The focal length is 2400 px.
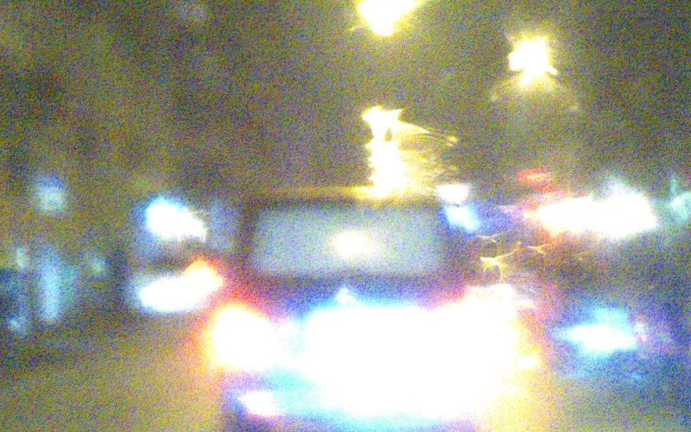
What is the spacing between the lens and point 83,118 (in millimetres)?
53582

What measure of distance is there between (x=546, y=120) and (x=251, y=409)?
62.8 metres

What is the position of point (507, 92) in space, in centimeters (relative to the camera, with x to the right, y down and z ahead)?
(531, -404, 7900)

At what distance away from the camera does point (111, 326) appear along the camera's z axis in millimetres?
53659

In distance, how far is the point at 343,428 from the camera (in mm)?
16777

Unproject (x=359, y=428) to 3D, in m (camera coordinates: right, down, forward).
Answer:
(0.10, 1.47, 16.77)

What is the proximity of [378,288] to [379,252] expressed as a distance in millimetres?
281

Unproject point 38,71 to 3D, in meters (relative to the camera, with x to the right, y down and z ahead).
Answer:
(-6.71, -3.13, 52.87)

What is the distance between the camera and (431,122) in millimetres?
79103

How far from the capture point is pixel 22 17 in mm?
50644

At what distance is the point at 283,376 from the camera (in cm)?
1681

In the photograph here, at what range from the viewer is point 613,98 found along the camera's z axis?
7300cm

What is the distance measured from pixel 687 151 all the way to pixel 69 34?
873 inches

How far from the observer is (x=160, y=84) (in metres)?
79.1

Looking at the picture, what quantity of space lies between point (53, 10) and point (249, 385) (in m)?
37.2

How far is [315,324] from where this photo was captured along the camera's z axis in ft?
55.0

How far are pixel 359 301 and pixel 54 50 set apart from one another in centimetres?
3997

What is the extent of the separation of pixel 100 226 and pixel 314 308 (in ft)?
154
